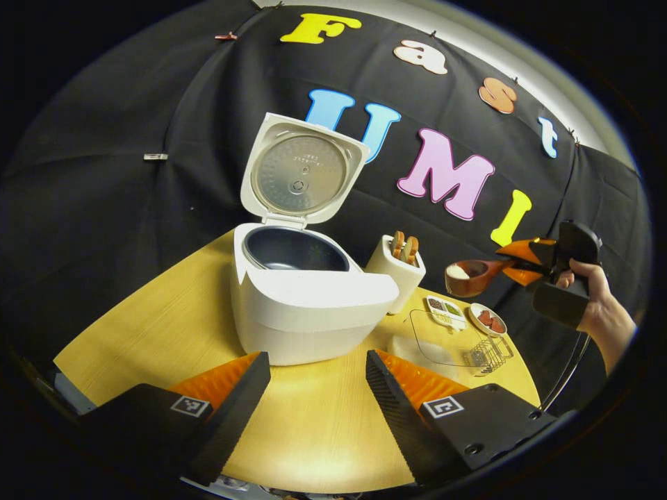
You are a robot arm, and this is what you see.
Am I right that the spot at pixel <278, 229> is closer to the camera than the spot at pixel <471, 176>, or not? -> Yes
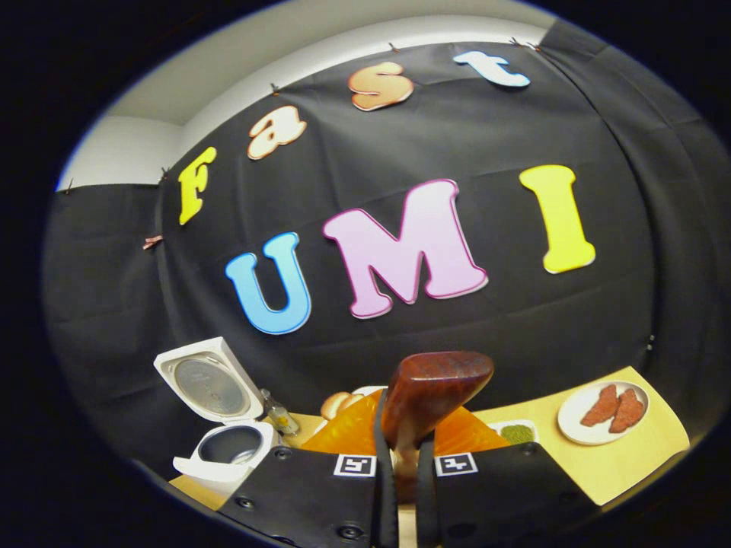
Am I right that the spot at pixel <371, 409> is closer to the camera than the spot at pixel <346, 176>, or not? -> Yes
